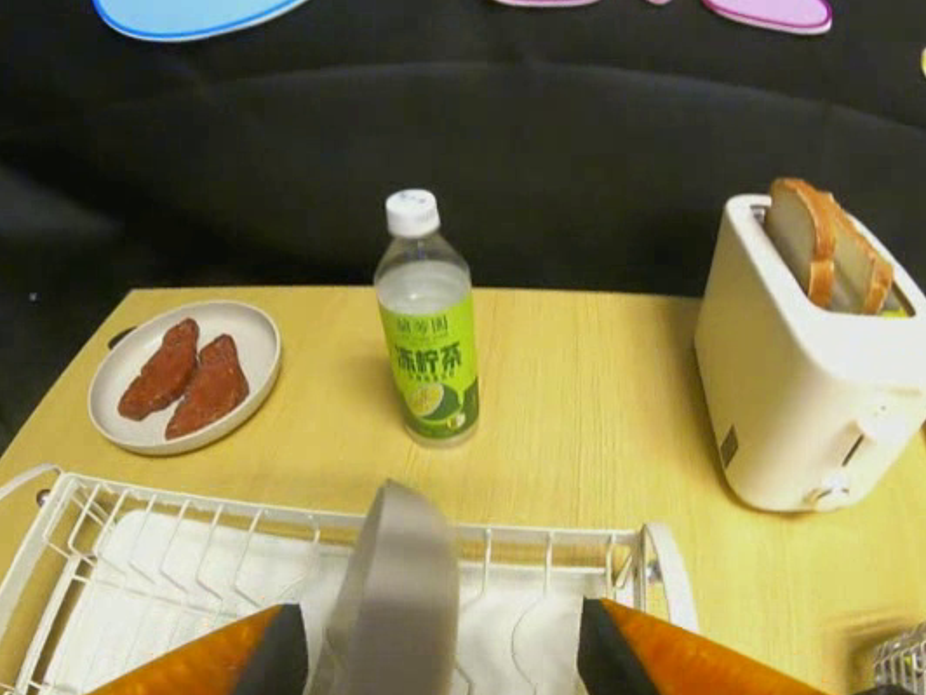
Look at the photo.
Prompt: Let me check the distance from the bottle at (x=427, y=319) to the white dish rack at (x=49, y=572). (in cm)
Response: ~37.5 centimetres

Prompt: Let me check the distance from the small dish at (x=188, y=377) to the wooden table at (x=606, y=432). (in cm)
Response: ~36.7 centimetres

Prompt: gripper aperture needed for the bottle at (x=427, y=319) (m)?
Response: ~0.056 metres

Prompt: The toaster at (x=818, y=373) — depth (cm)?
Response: ~25.7 centimetres

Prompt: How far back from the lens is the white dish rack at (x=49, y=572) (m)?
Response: ~0.350 metres

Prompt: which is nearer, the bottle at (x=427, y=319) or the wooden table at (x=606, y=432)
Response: The bottle

